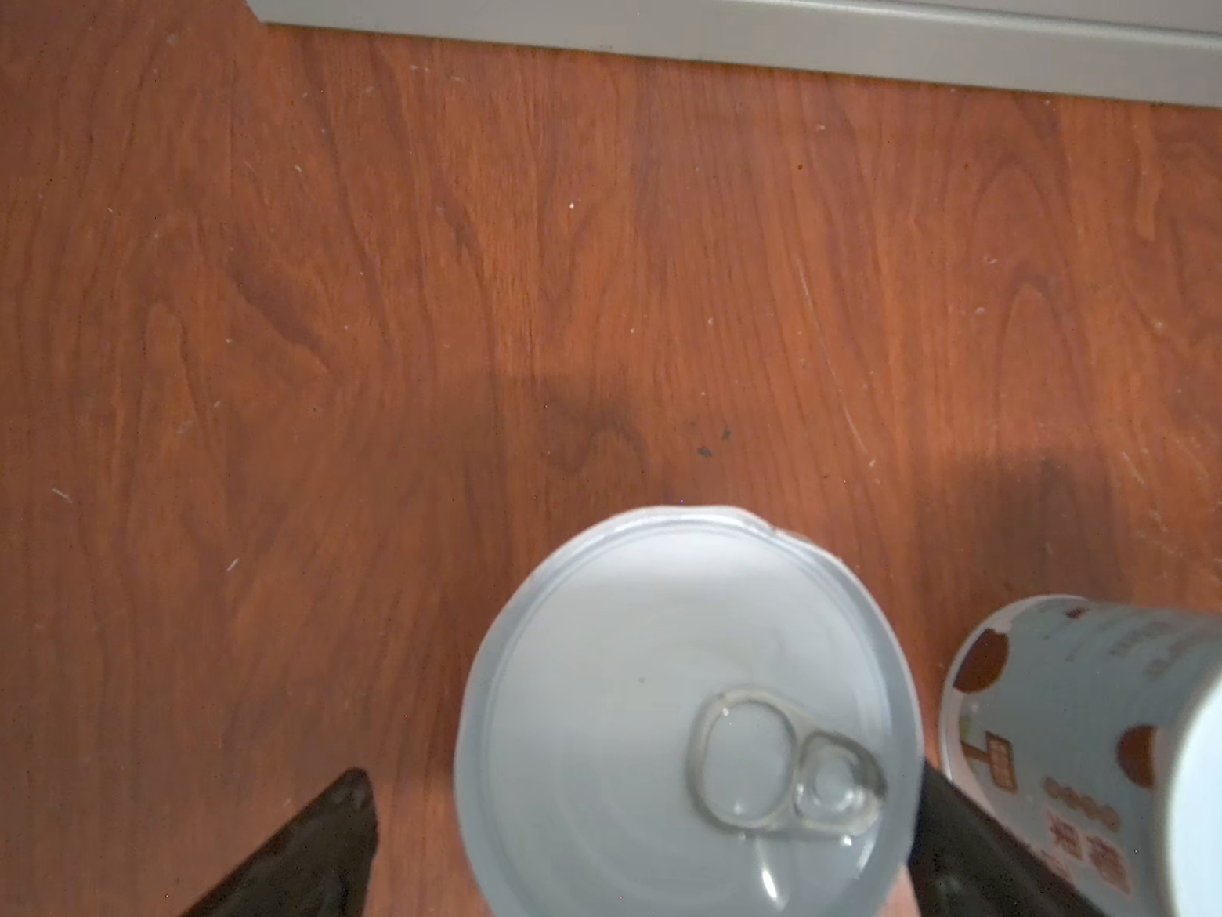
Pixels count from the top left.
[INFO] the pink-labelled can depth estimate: 9cm.
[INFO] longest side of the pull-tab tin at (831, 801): 3cm.
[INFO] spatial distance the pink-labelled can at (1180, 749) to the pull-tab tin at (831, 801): 6cm.
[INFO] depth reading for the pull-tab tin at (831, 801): 9cm.
